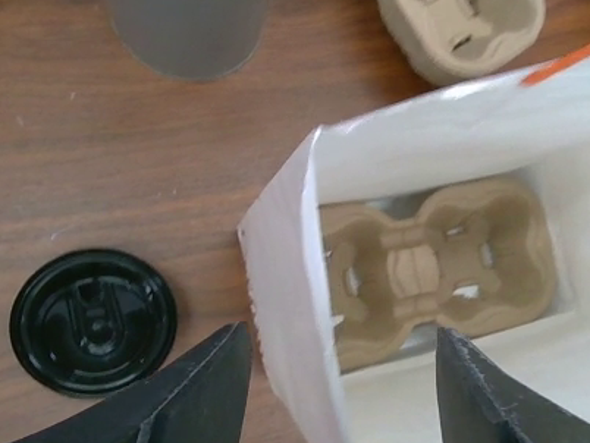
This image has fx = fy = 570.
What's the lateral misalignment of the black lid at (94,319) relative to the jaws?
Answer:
6.4 inches left.
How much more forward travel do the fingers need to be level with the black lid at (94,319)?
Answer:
Approx. 4.7 inches.
